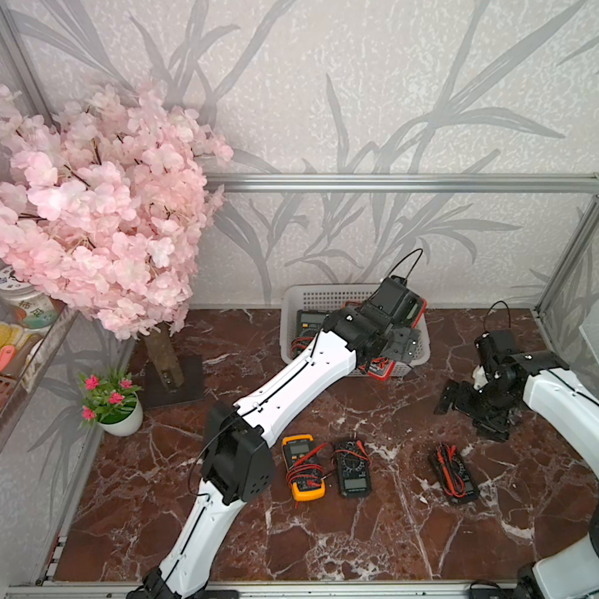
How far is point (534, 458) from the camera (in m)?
0.945
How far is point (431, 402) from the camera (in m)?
1.036
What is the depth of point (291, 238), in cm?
110.6
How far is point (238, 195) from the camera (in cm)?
101.0
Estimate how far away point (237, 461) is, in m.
0.539
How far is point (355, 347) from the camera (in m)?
0.601
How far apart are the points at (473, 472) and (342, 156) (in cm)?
73.9
